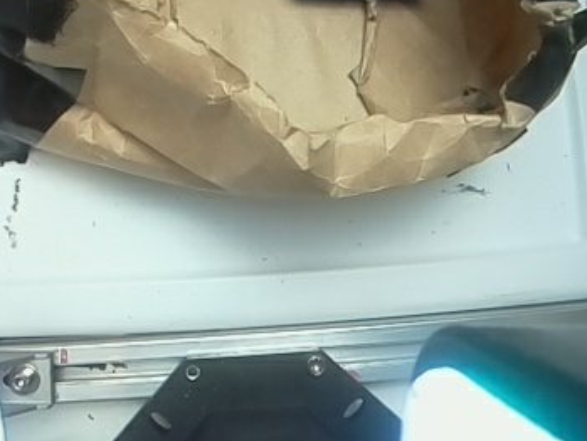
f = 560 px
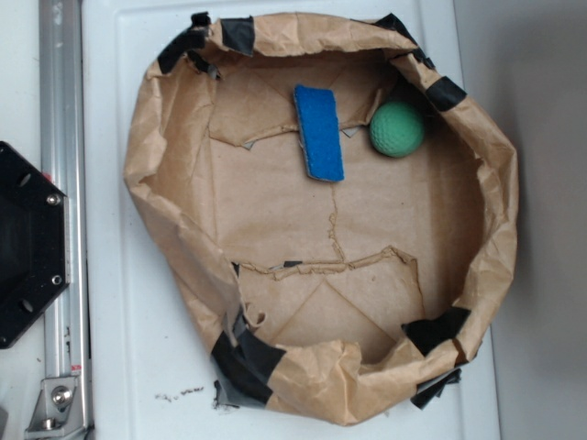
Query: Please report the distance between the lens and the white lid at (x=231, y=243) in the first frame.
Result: 11.7 inches
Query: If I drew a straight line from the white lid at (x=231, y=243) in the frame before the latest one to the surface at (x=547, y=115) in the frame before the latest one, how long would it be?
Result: 7.5 inches
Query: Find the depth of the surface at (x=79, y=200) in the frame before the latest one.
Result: 11.1 inches
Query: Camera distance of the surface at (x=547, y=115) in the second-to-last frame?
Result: 13.0 inches
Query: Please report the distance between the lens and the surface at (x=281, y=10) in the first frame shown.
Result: 11.9 inches
